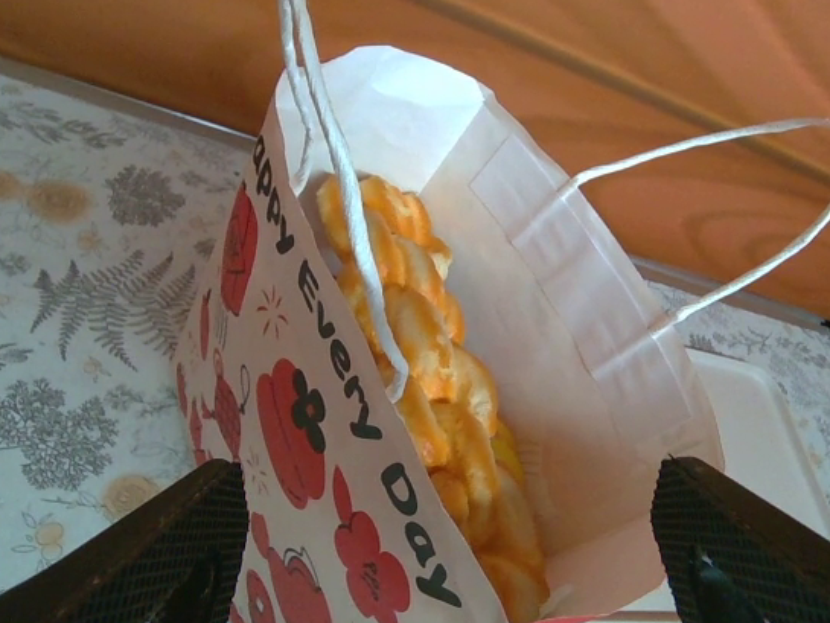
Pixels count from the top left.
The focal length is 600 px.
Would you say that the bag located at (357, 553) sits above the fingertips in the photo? No.
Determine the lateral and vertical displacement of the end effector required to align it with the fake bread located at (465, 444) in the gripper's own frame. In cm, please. Right by 0.6 cm; down by 8.4 cm.
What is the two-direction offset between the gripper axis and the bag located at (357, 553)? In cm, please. Left by 3.0 cm; down by 9.7 cm.
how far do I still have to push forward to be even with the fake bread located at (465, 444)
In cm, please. Approximately 10.5 cm.
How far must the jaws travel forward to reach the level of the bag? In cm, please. Approximately 6.5 cm.
